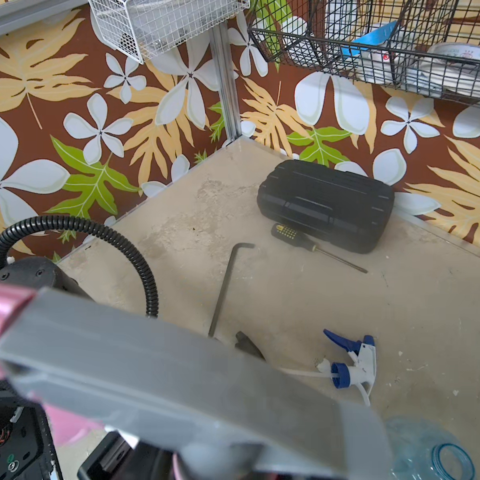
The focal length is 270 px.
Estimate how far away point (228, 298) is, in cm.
50.8
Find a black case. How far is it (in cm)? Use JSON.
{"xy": [336, 205], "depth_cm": 50.5}
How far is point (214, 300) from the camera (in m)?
0.511
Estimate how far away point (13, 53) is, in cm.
46.7
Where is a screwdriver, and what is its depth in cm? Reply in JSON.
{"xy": [282, 232], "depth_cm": 54.7}
